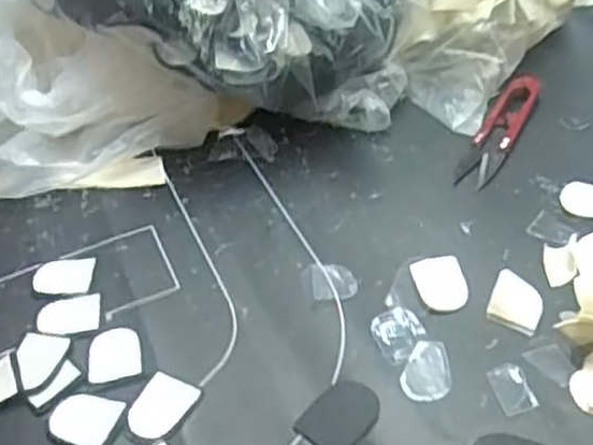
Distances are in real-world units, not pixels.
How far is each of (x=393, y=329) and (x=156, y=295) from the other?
12.3cm

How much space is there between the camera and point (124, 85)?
47.1 centimetres

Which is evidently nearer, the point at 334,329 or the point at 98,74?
the point at 334,329

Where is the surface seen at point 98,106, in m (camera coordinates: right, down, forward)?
(-0.116, -0.068, 0.470)

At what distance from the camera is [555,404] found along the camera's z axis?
33.0 cm

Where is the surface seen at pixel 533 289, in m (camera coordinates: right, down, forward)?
(0.113, 0.032, 0.375)

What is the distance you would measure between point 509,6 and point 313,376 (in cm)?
26.2

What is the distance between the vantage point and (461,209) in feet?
1.397

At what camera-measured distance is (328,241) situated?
42.3 cm

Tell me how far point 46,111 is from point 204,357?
190mm

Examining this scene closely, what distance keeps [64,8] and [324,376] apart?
0.252 m

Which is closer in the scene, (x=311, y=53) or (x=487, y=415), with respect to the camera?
(x=487, y=415)

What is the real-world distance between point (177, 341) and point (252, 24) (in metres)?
0.178

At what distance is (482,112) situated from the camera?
0.475 meters

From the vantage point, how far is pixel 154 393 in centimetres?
36.0

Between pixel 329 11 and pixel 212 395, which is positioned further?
pixel 329 11

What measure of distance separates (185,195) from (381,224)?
0.120 meters

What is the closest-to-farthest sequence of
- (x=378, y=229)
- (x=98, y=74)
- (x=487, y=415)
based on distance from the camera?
(x=487, y=415) → (x=378, y=229) → (x=98, y=74)

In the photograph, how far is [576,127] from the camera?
46.6 cm

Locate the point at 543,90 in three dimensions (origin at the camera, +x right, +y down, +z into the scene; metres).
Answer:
(0.153, -0.082, 0.485)

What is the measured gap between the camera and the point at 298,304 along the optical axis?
15.30 inches

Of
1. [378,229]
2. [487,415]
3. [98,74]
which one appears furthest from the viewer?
[98,74]

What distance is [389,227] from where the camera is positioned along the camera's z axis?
0.422 metres
